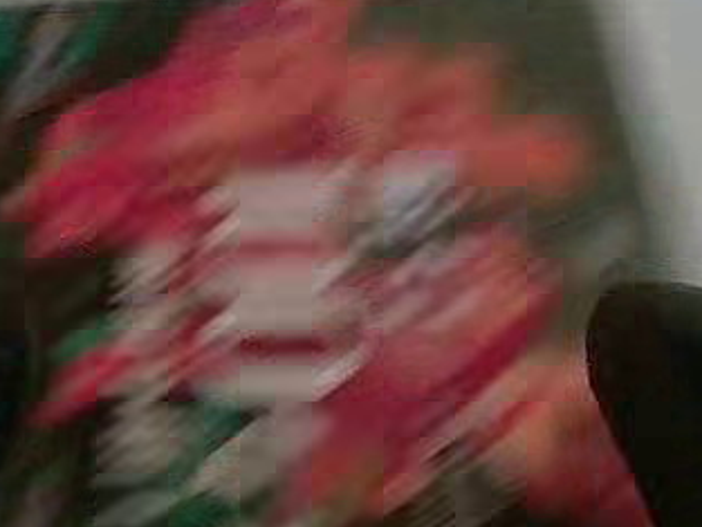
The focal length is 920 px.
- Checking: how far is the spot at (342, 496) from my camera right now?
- about 5.4 in
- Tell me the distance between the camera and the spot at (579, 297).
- about 6.0 in
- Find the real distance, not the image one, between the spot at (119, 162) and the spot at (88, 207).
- about 0.5 in
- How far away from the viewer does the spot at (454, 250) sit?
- about 6.2 in
